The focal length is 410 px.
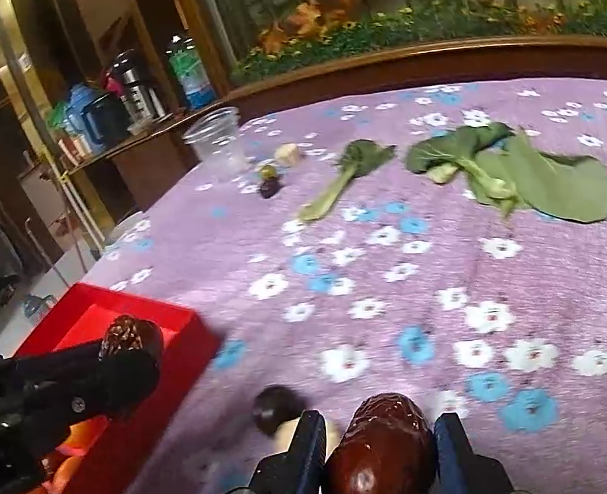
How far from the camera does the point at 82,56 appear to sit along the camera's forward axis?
1.86 meters

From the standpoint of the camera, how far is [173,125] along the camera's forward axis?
1480 mm

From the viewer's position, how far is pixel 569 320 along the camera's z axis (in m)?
0.18

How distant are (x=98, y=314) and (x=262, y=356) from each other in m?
0.23

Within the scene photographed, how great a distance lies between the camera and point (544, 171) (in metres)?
0.29

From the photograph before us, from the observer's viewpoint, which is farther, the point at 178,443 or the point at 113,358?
the point at 178,443

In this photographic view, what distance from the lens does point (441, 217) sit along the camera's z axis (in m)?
0.29

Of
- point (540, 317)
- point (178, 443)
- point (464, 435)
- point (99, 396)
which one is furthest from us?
point (178, 443)

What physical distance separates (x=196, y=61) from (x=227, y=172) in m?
1.13

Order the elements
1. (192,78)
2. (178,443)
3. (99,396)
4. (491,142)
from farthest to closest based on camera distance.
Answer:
(192,78), (491,142), (178,443), (99,396)

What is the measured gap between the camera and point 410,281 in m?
0.25

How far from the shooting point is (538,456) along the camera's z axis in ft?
0.43

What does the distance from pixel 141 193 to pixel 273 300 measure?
5.511ft

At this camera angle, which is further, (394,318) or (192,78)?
(192,78)

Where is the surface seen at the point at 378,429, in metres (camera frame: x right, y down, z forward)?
(0.019, 0.049, 0.099)

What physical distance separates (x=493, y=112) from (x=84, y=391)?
0.50 meters

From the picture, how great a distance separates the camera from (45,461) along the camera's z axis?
213 millimetres

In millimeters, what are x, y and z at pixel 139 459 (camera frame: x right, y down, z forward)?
(-106, 122, 209)

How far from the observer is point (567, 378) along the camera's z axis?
15.5cm

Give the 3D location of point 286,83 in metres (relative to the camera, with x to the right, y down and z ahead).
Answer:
(-0.079, -0.577, 1.352)

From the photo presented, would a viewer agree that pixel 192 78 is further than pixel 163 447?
Yes

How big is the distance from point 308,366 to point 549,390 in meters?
0.13

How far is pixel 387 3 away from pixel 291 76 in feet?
1.34
